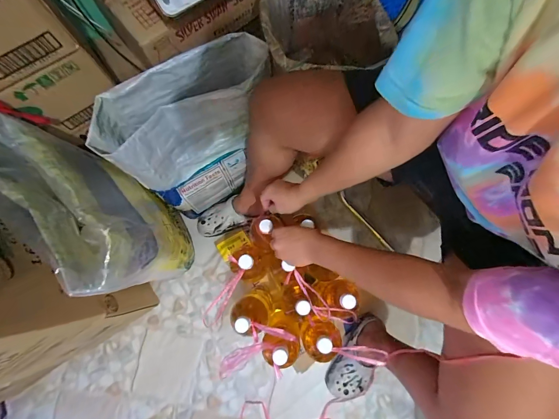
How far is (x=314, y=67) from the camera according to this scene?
48.2 centimetres

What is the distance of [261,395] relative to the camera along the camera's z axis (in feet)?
2.66

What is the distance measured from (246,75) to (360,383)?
0.89 m

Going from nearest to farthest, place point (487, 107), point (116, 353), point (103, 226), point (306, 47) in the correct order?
point (487, 107) → point (103, 226) → point (306, 47) → point (116, 353)

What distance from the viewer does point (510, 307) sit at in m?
0.25

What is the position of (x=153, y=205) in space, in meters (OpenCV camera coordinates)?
(-0.314, -0.010, 0.666)

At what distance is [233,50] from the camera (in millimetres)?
568

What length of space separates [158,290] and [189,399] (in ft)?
1.12

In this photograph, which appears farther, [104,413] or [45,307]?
[104,413]

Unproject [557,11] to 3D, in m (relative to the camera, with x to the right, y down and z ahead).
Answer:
(0.173, -0.124, 0.167)

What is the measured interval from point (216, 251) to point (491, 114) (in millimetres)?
798

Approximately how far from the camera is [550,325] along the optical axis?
21.9cm

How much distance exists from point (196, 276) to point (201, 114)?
0.53 meters

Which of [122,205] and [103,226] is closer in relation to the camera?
[103,226]

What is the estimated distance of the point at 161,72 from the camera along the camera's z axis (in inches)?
21.01

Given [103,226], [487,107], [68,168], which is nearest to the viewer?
[487,107]

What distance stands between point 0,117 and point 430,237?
110.3 centimetres

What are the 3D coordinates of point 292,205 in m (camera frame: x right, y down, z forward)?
(0.026, -0.008, 0.544)

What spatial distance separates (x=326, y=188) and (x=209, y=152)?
0.32 m

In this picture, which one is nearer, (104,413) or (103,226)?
(103,226)

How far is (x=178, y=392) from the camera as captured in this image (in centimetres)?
81.2

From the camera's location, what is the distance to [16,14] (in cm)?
39.8

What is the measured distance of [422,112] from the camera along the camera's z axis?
0.28m
